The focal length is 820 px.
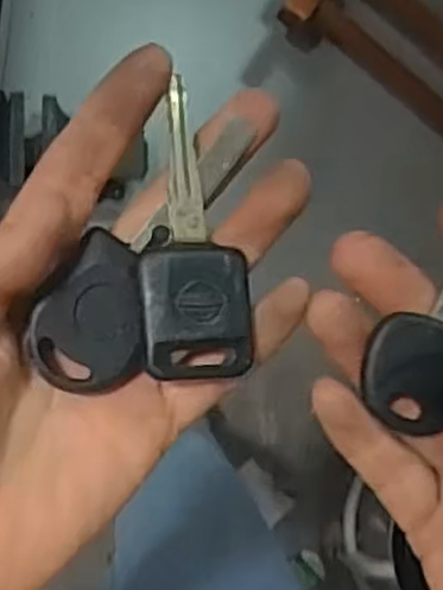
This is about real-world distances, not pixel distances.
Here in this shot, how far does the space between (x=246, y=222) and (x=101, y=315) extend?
4.4cm

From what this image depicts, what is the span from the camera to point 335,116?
4.243 feet

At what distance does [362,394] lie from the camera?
21.3 cm

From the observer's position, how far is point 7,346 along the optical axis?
0.670 ft

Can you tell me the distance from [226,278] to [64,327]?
1.70 inches

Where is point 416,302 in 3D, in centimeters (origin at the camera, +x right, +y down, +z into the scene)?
(5.0, 0.2, 21.7)

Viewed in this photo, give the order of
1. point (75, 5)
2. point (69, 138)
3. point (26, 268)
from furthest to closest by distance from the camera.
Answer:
point (75, 5) > point (69, 138) > point (26, 268)

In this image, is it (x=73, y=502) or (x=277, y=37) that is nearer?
(x=73, y=502)

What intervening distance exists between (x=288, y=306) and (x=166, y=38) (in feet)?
3.73

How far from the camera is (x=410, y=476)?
0.22 metres

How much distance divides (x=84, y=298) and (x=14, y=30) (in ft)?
3.60

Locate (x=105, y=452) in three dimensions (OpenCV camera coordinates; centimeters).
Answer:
(-3.1, 4.2, 21.3)

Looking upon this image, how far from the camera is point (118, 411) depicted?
21.5cm

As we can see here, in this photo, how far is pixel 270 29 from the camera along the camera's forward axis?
1.29 metres

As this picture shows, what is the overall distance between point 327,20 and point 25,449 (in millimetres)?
1184

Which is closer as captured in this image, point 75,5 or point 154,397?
point 154,397

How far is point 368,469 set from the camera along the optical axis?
0.715ft

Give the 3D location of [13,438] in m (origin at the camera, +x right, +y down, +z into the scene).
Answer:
(-0.055, 0.038, 0.209)

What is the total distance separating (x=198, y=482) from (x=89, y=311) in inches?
17.75

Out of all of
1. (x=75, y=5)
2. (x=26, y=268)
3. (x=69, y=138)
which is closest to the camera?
(x=26, y=268)

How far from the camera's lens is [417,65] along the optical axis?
1375 millimetres

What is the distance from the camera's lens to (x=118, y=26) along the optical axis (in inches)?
49.52
